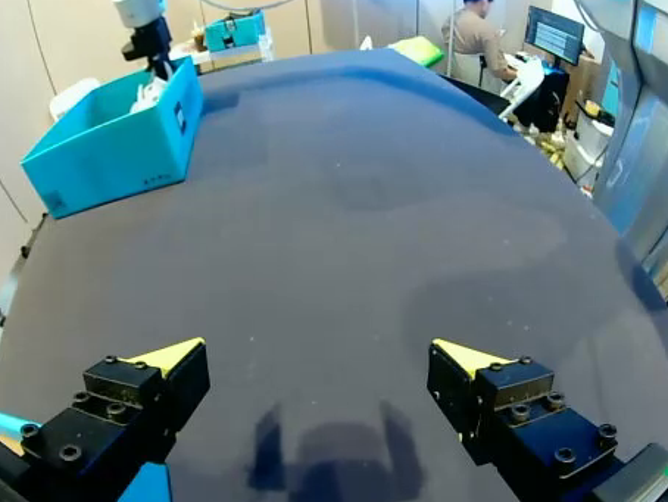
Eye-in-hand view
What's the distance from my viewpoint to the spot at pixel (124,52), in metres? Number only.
0.44

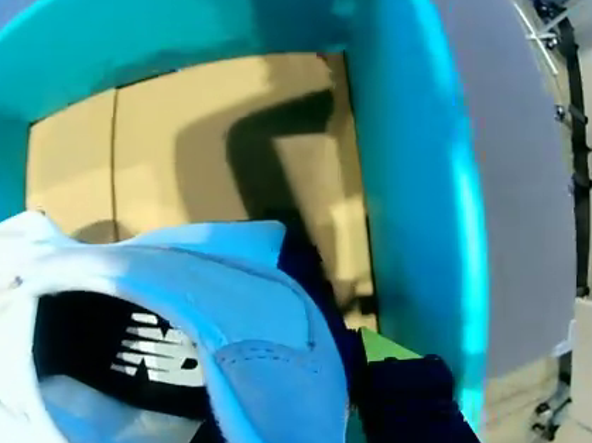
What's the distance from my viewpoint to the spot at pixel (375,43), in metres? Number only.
0.14

